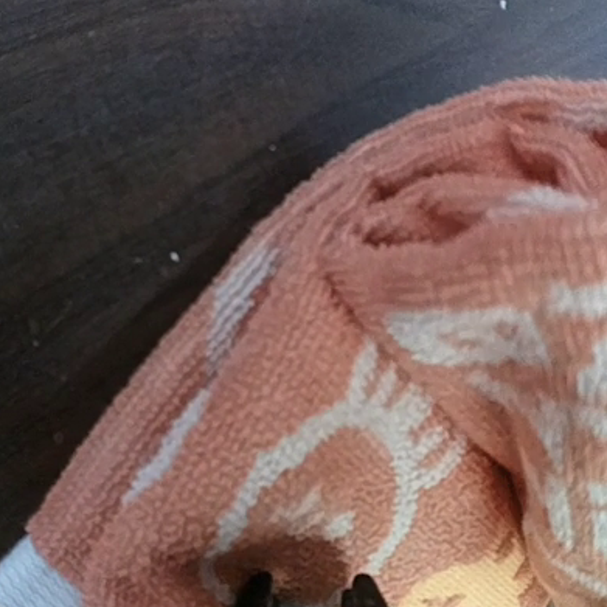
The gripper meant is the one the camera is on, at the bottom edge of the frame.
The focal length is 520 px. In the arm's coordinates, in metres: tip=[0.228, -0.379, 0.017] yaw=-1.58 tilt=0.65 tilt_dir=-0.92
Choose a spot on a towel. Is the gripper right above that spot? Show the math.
Towel: at (474, 379)
Going straight down, the gripper lands at: (312, 596)
Error right in the picture ≈ 0.012 m
Error up in the picture ≈ 0.046 m
Picture right, in the arm's axes = (cos(yaw), sin(yaw)) = (cos(-1.58), sin(-1.58)) = (-0.009, -1.000)
Picture up, in the arm's axes = (-sin(yaw), cos(yaw)) = (1.000, -0.009)
Move = error right · picture right + error up · picture up = 0.012 · (-0.009, -1.000) + 0.046 · (1.000, -0.009) = (0.046, -0.012) m
Goal = tip + move = (0.228, -0.379) + (0.046, -0.012) = (0.274, -0.391) m
Length of the move = √(0.046² + (-0.012)²) = 0.048 m
Lined up (within 0.02 m)? 0.048 ≥ 0.02, so no
